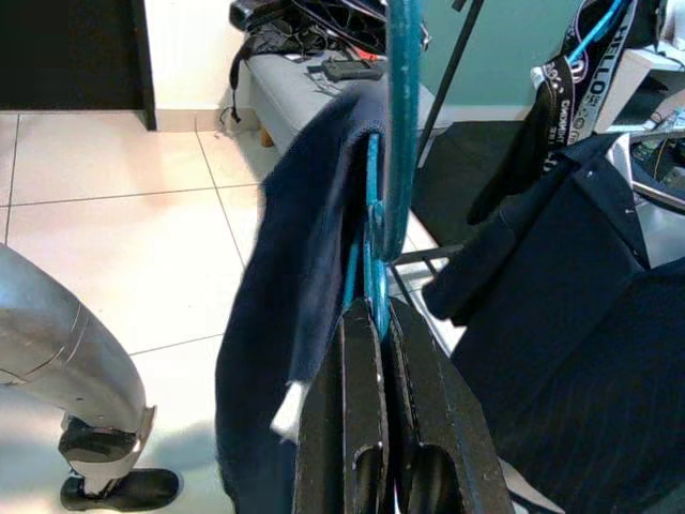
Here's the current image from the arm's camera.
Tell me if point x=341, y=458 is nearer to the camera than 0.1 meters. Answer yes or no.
yes

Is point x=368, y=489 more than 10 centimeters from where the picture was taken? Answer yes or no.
no

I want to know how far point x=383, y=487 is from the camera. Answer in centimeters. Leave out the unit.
7

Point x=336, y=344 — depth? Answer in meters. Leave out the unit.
0.08

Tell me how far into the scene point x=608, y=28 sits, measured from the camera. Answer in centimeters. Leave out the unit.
57

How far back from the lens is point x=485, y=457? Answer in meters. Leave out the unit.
0.07

